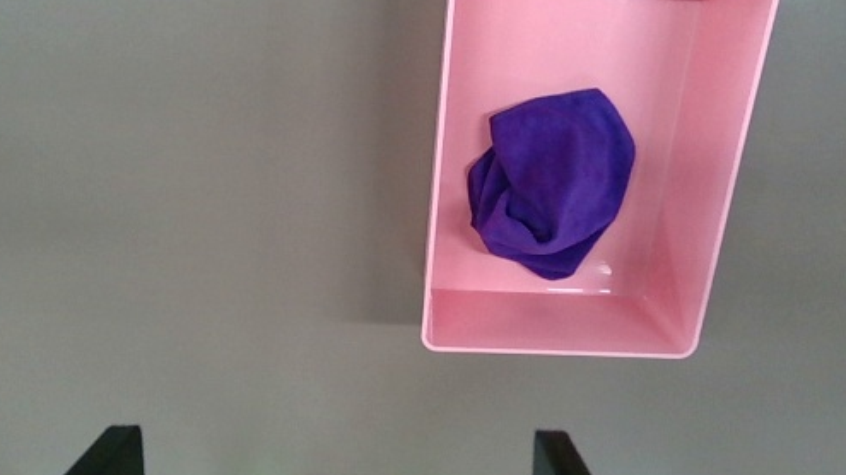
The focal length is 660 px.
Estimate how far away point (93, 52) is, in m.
0.567
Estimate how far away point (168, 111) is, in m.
0.586
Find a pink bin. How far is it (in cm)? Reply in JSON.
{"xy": [730, 185], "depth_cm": 52.2}
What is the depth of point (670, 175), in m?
0.617
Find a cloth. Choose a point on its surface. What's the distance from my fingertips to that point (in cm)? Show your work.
Where the fingertips would meet: at (345, 443), depth ≈ 16.4 cm
Cloth: at (552, 188), depth ≈ 56.4 cm
Forward = object depth − fingertip depth = 56.4 − 16.4 = 40.0 cm
Right of the fingertips ≈ 15.1 cm
Down from the fingertips ≈ -7.2 cm
Total distance = √(forward² + right² + down²) = √(40.0² + 15.1² + (-7.2)²) = 43.4 cm
